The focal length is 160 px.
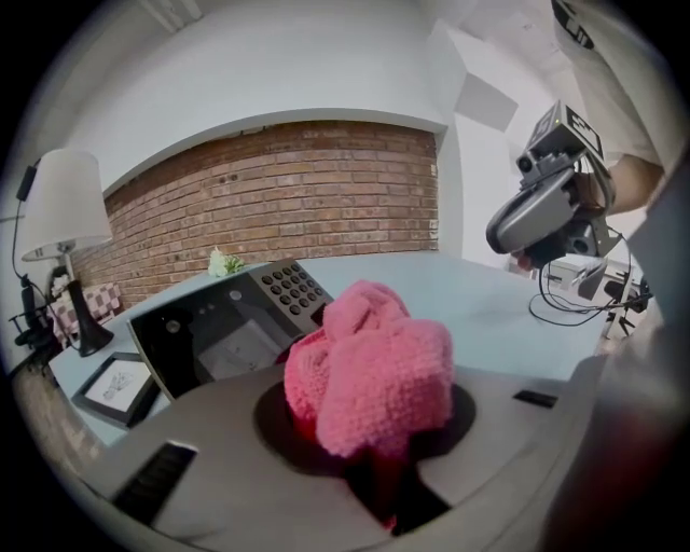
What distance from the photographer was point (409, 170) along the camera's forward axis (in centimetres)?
73.2

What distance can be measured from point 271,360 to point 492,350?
22.7cm

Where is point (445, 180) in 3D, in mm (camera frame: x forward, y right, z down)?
(708, 476, -474)

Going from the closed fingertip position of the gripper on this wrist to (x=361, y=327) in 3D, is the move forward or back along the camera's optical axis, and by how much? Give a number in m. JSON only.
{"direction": "back", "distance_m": 0.022}

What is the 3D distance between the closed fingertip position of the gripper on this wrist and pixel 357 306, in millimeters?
35

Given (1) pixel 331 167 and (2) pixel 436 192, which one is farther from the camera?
(2) pixel 436 192

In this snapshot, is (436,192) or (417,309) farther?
(436,192)

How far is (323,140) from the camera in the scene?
0.64m

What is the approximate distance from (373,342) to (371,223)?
755 millimetres

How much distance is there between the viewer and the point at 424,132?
681 millimetres

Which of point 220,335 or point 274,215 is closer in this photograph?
point 220,335

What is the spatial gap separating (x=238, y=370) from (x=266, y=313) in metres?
0.04

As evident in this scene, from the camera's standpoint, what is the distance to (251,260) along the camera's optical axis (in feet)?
2.37

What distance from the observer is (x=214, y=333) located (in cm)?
7.3

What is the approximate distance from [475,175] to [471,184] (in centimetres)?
6.4

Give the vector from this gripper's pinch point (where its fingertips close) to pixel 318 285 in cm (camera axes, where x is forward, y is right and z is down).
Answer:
(6.2, -4.6, -3.9)

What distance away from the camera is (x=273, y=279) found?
0.13 m

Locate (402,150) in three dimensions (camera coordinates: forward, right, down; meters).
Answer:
(0.699, 0.251, -0.624)

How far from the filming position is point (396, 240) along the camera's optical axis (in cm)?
81.5

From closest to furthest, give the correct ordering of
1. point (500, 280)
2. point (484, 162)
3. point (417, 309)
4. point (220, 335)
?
point (220, 335) → point (417, 309) → point (500, 280) → point (484, 162)

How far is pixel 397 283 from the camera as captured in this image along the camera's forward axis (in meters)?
0.39

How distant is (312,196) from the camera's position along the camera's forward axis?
2.290 feet

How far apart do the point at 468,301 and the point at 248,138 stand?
3.453 ft

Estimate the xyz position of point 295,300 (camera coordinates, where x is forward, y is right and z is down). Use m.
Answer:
(0.135, -0.050, 0.025)

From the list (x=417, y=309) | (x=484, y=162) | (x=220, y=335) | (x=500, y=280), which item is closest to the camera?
(x=220, y=335)

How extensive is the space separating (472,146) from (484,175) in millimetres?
153

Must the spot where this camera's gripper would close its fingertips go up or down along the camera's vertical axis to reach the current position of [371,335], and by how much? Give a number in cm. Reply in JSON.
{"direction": "up", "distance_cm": 2.3}
